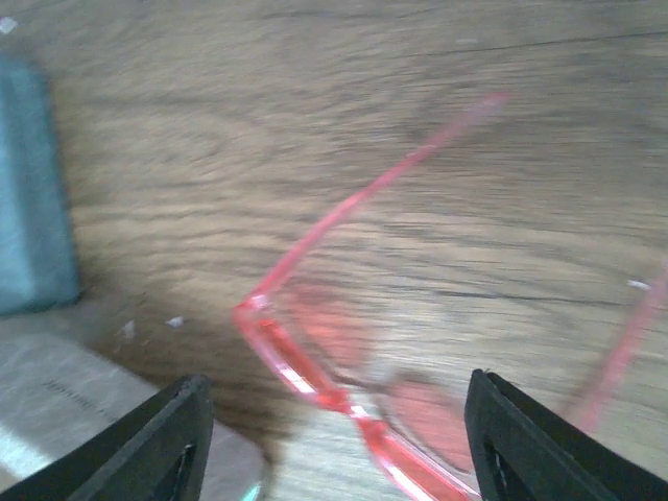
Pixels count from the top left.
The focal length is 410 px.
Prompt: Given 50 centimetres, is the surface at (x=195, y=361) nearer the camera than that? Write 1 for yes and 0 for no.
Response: 1

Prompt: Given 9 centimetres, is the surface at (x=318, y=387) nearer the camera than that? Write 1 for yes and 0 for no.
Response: 0

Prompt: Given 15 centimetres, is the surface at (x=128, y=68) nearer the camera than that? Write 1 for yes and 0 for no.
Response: 0

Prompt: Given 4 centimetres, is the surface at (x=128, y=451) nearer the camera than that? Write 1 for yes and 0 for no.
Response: 0

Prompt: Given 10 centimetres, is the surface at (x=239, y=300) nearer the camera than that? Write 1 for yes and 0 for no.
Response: 0

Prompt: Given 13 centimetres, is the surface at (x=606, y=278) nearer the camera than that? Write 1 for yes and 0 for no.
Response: 0

